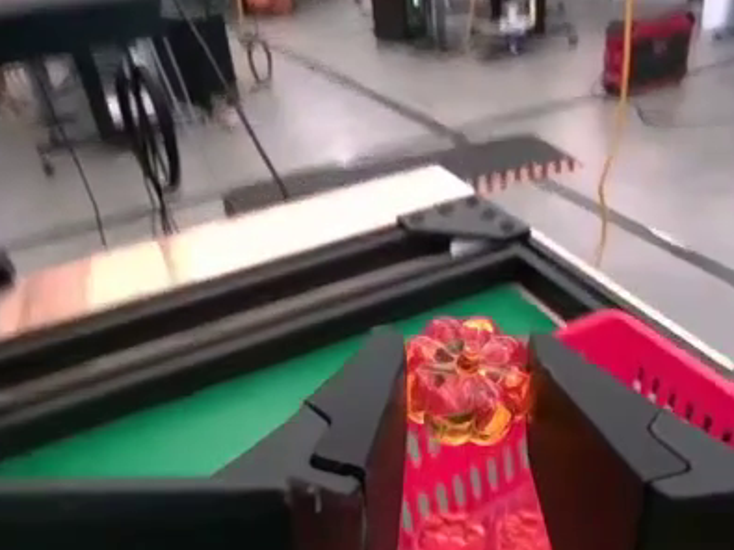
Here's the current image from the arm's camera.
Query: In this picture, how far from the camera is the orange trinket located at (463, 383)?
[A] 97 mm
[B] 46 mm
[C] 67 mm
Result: [A]
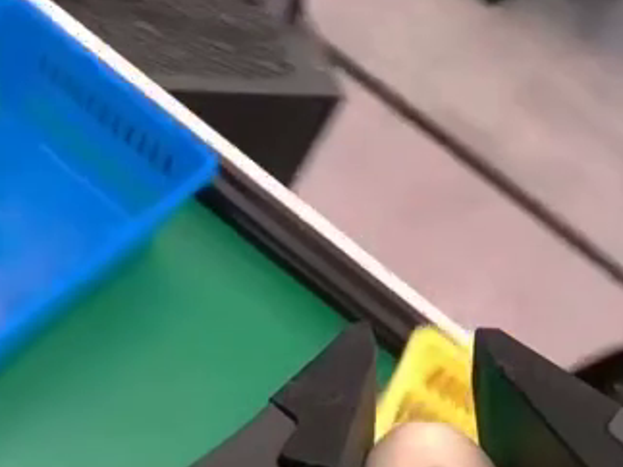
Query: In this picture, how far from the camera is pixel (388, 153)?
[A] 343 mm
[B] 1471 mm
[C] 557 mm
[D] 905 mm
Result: [B]
